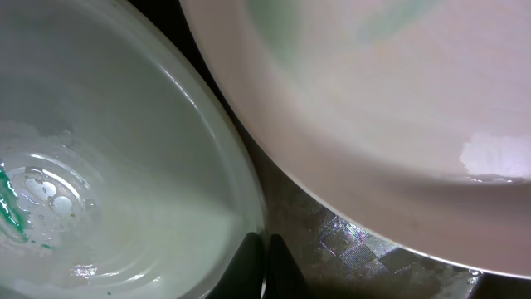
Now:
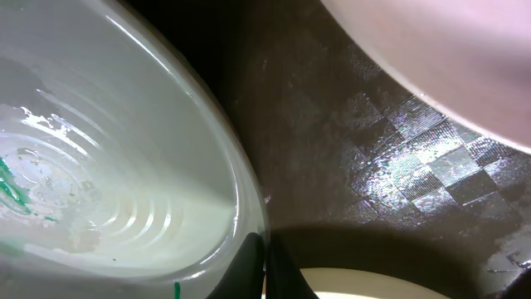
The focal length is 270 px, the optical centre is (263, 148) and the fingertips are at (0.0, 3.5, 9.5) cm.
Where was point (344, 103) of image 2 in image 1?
[292, 197]
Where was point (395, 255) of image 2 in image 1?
out of view
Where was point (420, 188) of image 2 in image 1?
[359, 260]
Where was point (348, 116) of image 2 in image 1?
[296, 206]
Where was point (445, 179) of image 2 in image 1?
[378, 253]
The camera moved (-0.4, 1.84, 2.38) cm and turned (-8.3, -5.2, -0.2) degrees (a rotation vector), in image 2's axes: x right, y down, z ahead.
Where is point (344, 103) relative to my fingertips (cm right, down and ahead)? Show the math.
Same point in image 1: (292, 197)
Lens distortion: small
Corrected for the turn = (292, 197) rotated by (8.3, 5.2, 0.2) degrees = (316, 158)
Shift in y = 158 - 103 = 55 px
Pixels from centre = 158 - 148 = 10 px
Depth = (focal length * move down - pixels from centre * move ahead) / shift = (270 * 1.84 - 10 * 2.38) / 55 = (496.8 - 23.8) / 55 = 473 / 55 = 8.6 cm
Right of the camera = (x - centre x) * depth / focal length = (344 - 263) * 8.6 / 270 = 2.6 cm
Down from the camera = (y - centre y) * depth / focal length = (103 - 148) * 8.6 / 270 = -1.4 cm
Offset = (right, down, depth) - fingertips = (2.6, -1.4, 8.6) - (0.0, 3.5, 9.5) = (2.6, -4.9, -0.9) cm
If I closed now, would that point be between the fingertips? no
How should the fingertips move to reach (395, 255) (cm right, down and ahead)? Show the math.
Same point in image 1: out of view, so can't triangulate
Depth ≈ 12.3 cm
Right of the camera = (x - centre x) * depth / focal length = (395 - 263) * 12.3 / 270 = 6.0 cm
Down from the camera = (y - centre y) * depth / focal length = (255 - 148) * 12.3 / 270 = 4.9 cm
Offset = (right, down, depth) - fingertips = (6.0, 4.9, 12.3) - (0.0, 3.5, 9.5) = (6.0, 1.4, 2.8) cm
If I closed now, would that point be between the fingertips? no
